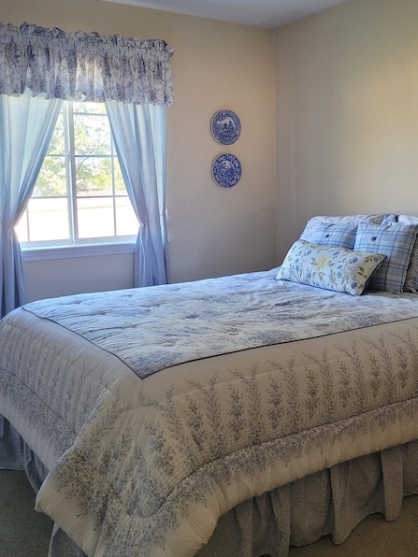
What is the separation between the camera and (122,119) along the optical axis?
407 cm

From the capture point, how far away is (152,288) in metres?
3.35

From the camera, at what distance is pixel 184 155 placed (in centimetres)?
441

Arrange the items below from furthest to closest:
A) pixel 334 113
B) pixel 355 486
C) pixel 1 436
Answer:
pixel 334 113 > pixel 1 436 > pixel 355 486

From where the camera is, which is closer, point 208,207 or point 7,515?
point 7,515

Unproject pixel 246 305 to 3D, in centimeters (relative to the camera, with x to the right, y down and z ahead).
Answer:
(19, 13, 287)

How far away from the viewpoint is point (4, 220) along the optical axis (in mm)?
3742

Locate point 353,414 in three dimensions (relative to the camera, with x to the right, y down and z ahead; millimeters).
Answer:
(537, 504, 2156)

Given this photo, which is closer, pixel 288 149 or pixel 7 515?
pixel 7 515

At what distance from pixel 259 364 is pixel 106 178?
2580 mm

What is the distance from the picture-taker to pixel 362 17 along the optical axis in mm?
3917

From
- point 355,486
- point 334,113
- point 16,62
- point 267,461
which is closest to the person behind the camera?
point 267,461

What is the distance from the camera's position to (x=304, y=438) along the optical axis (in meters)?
2.03

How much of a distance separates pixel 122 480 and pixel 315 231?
7.59 ft

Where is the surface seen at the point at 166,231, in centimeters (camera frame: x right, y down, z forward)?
(-32, -36, 437)

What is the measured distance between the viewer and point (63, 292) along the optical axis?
13.4 ft

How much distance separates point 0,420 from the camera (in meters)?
2.91

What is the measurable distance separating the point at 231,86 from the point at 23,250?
6.84ft

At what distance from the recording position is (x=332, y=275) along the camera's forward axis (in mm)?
3144

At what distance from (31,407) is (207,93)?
9.65ft

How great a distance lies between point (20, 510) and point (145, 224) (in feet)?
7.32

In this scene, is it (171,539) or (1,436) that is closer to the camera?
(171,539)

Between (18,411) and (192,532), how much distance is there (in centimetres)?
113
